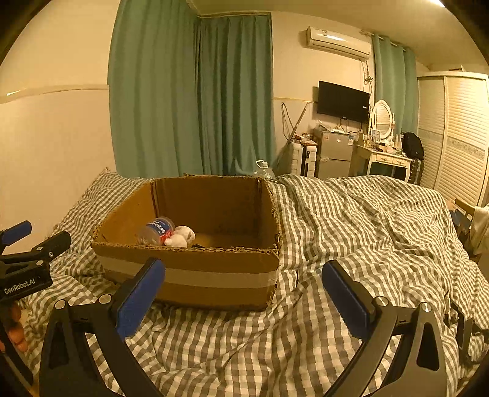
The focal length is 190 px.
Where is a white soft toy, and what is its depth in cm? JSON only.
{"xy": [182, 236], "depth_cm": 38.1}
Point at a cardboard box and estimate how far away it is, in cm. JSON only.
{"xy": [231, 215], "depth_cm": 43.8}
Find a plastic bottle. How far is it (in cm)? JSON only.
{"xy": [155, 232], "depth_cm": 34.6}
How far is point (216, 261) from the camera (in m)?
0.209
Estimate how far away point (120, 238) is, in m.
0.286
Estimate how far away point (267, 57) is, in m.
1.793
